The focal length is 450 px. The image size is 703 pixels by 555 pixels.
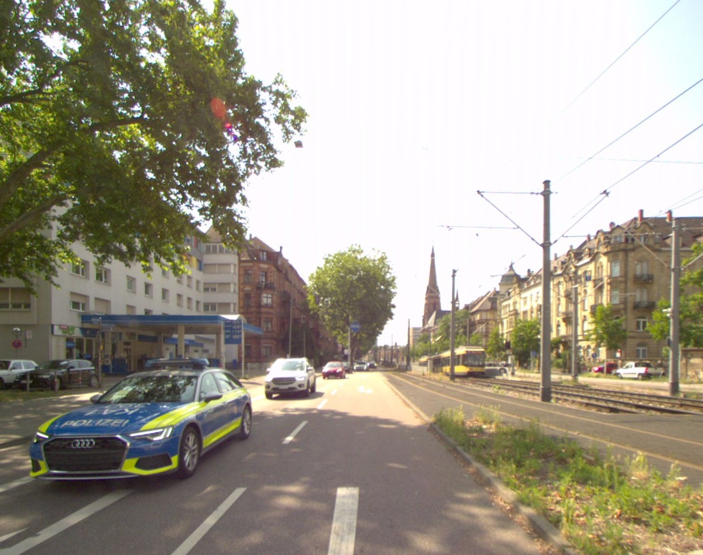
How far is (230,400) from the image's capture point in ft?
26.1

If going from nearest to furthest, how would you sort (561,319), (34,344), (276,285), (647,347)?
(34,344), (647,347), (276,285), (561,319)

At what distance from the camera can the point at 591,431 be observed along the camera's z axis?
902 centimetres

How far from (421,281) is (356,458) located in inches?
941

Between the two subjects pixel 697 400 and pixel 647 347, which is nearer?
pixel 697 400

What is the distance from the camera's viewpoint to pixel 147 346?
46205mm

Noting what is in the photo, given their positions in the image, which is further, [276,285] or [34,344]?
[276,285]

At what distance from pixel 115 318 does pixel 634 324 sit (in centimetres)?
6021

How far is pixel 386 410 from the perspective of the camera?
45.2 feet

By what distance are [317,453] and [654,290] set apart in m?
65.1

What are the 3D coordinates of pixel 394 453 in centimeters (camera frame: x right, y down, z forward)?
(73, 306, 740)

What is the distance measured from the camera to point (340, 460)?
6.90 metres

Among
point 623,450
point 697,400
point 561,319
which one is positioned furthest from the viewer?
point 561,319

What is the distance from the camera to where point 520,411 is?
1254 centimetres

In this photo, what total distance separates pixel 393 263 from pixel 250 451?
71728 mm

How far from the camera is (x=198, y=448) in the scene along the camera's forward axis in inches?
232

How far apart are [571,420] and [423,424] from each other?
3.82 meters

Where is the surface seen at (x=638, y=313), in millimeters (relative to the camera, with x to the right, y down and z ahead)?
(37261, 4725, 58343)

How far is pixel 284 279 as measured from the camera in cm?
7599

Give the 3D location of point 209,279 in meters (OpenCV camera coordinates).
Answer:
(-20.18, 0.51, 64.57)

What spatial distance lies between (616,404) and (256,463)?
13984mm

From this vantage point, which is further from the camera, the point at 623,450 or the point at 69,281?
the point at 69,281

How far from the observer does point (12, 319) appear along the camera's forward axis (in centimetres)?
3226
